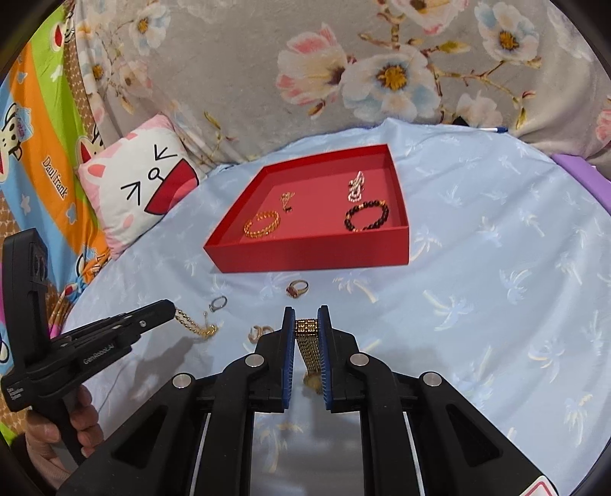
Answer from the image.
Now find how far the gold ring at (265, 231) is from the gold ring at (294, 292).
13.4 cm

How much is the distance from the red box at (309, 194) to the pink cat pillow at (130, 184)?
49.4 cm

